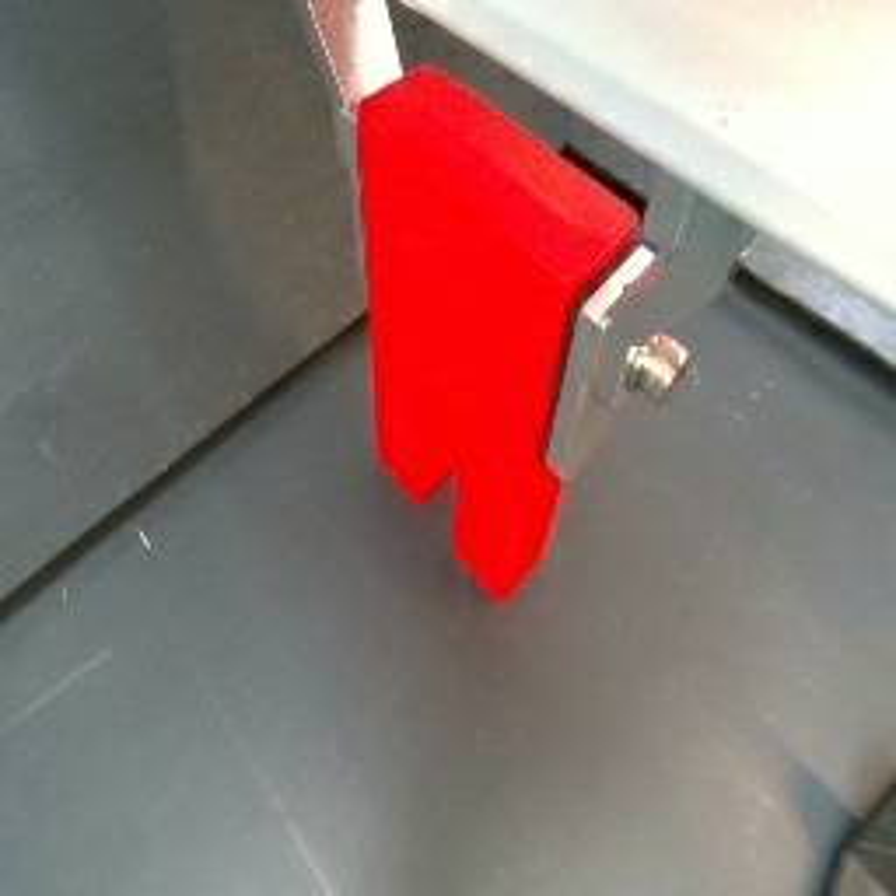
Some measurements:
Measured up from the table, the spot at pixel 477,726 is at 0 cm.
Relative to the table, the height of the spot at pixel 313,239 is 3 cm.
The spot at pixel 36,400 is 3 cm above the table.
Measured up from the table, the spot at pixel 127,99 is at 7 cm.
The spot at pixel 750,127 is 13 cm above the table.
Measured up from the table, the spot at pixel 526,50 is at 13 cm.
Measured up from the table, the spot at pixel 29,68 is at 8 cm.
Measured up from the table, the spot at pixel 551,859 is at 0 cm.
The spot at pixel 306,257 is 3 cm above the table.
